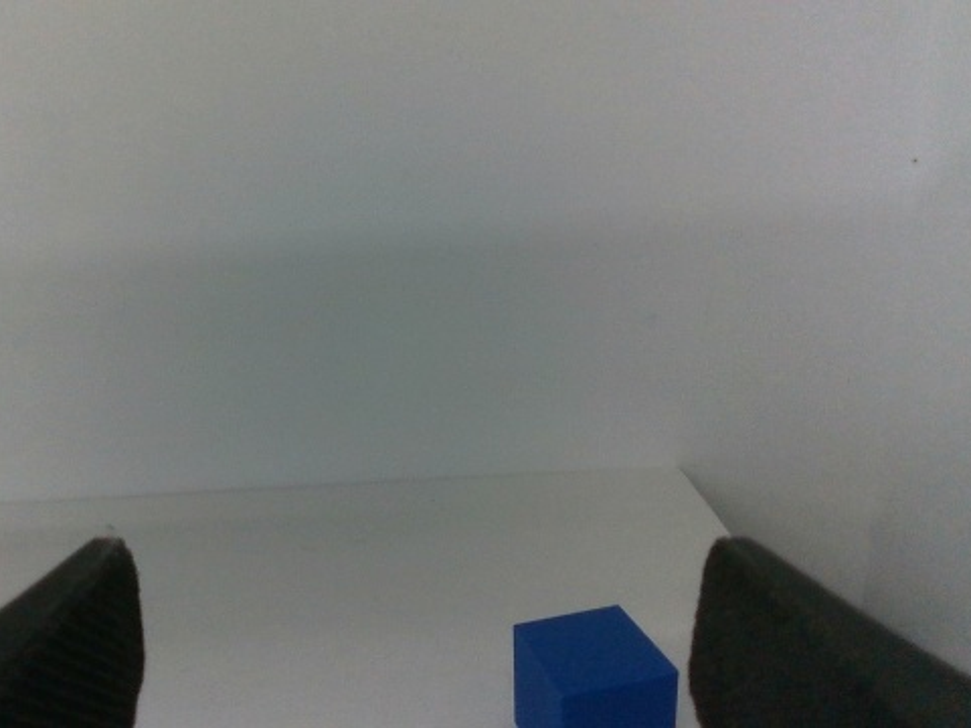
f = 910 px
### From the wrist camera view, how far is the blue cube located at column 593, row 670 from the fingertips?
251mm.

